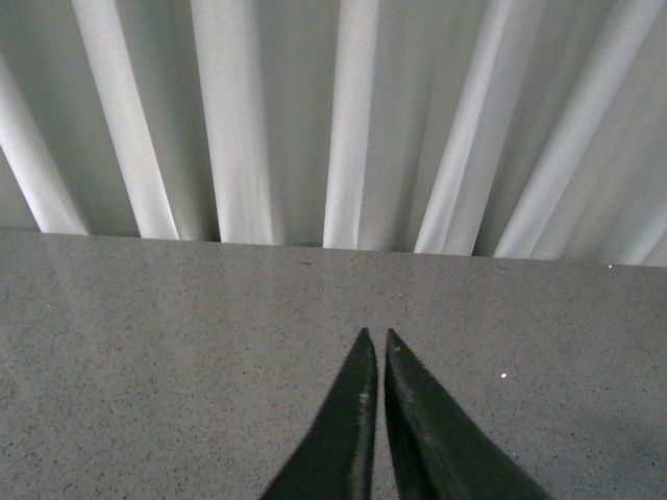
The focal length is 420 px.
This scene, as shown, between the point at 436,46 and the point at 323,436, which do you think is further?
the point at 436,46

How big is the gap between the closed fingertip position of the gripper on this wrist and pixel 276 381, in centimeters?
33.4

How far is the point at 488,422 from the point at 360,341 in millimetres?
353

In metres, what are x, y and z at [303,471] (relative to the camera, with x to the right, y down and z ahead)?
(-0.004, 0.031, 0.059)

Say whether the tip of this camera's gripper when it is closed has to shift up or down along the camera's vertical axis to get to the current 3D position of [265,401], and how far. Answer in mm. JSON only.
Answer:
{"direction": "down", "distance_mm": 116}

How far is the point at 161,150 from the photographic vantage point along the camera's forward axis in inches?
20.58

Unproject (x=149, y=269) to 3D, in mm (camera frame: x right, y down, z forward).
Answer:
(-246, 17, 556)

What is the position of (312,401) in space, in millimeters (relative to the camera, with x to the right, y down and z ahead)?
(-20, 138, 396)

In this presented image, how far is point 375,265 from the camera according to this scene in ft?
1.923

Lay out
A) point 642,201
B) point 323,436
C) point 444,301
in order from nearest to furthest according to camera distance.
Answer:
point 323,436 < point 444,301 < point 642,201

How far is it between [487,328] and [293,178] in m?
0.318

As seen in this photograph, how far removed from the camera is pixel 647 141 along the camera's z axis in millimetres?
521

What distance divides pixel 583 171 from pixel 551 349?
237mm

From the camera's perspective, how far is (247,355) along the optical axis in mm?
439

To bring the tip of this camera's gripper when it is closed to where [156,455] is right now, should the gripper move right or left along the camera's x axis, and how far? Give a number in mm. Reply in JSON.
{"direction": "left", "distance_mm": 156}

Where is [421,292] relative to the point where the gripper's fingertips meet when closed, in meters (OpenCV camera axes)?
(0.106, 0.025, 0.440)

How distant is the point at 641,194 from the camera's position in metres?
0.567

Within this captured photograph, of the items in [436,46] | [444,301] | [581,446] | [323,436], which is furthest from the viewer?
[444,301]

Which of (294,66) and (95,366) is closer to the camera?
(95,366)

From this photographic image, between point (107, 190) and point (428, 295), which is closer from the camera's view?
point (428, 295)

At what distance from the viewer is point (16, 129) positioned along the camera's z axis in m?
0.512

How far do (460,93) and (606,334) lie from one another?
33.6 centimetres

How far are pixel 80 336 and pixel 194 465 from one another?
21.3 cm

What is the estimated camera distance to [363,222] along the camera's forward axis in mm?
585

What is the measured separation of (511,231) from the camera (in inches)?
23.36

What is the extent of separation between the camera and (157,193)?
558 mm

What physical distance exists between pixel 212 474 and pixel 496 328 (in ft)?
1.125
